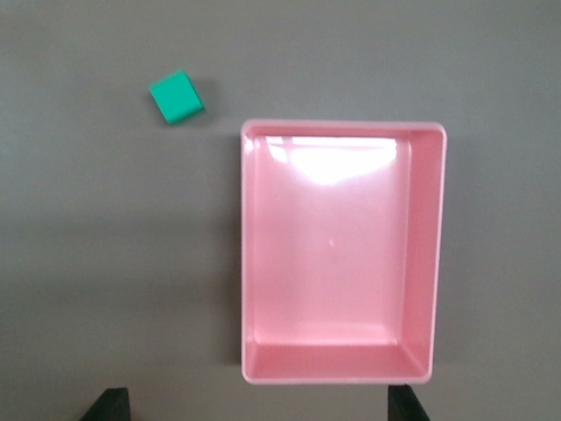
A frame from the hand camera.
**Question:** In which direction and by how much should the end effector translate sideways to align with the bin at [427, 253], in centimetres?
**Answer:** 19.4 cm to the right.

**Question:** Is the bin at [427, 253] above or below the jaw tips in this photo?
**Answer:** Above.

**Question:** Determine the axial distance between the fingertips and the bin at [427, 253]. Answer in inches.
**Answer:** 15.7 in.

